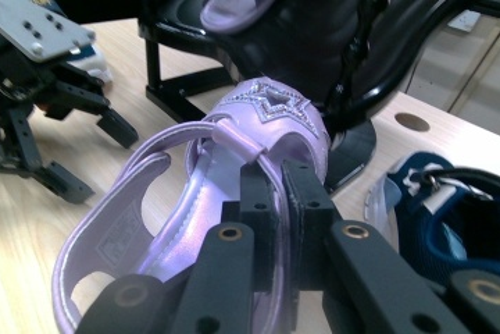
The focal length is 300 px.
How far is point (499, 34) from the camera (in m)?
1.250
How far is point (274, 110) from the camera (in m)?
0.145
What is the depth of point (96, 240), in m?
0.111
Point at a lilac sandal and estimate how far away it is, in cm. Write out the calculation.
Location: (228, 16)
Opposite edges: (200, 16), (259, 16)
Span in pixels = 259 - 200 = 59 px
Physical span ≈ 5.7 cm
Depth = focal length · physical span / span in pixels = 300 · 5.7 / 59 = 29.0 cm
